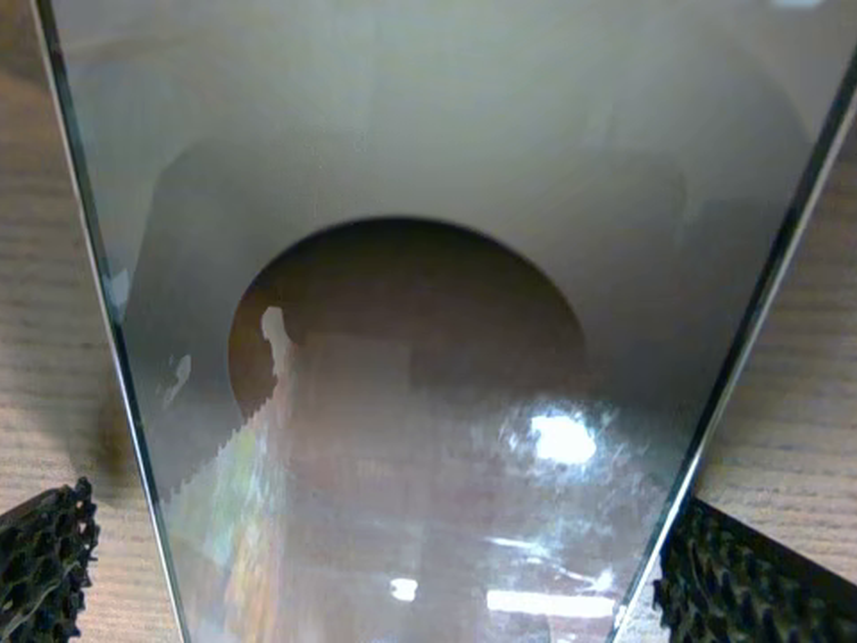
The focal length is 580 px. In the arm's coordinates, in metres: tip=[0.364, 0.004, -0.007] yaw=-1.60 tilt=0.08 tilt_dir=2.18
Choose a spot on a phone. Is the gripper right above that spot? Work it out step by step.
Phone: pixel (449, 204)
Going straight down, the gripper lands at: (383, 521)
Error right in the picture ≈ 0.007 m
Error up in the picture ≈ 0.054 m
Picture right, in the arm's axes = (cos(yaw), sin(yaw)) = (cos(-1.60), sin(-1.60)) = (-0.029, -1.000)
Picture up, in the arm's axes = (-sin(yaw), cos(yaw)) = (1.000, -0.029)
Move = error right × picture right + error up × picture up = 0.007 × (-0.029, -1.000) + 0.054 × (1.000, -0.029) = (0.054, -0.009) m
Target = tip + move = (0.364, 0.004) + (0.054, -0.009) = (0.418, -0.005) m
Length of the move = √(0.054² + (-0.009)²) = 0.055 m
Lined up (within 0.02 m)? 0.055 ≥ 0.02, so no
